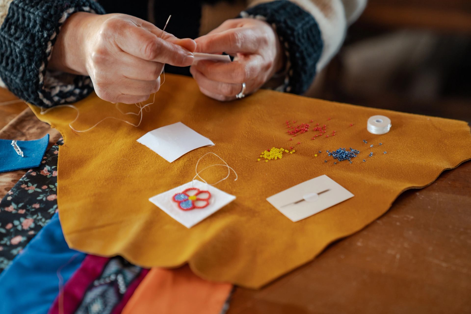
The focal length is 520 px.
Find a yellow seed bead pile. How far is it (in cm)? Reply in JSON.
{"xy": [274, 154], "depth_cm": 50.2}
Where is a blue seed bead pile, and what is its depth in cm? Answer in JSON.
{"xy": [344, 154], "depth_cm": 50.1}
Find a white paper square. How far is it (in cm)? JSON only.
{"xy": [195, 213], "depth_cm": 43.4}
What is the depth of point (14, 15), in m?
0.553
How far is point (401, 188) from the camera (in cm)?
45.5
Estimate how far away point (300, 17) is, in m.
0.646
